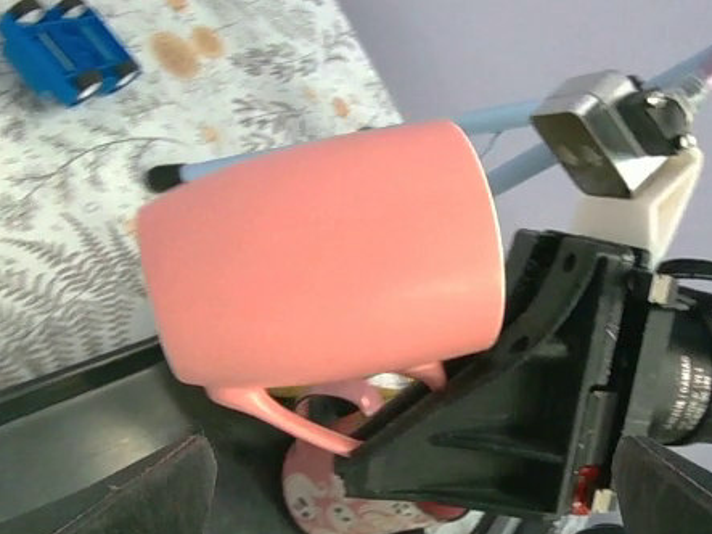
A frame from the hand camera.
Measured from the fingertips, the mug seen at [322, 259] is seven centimetres away.
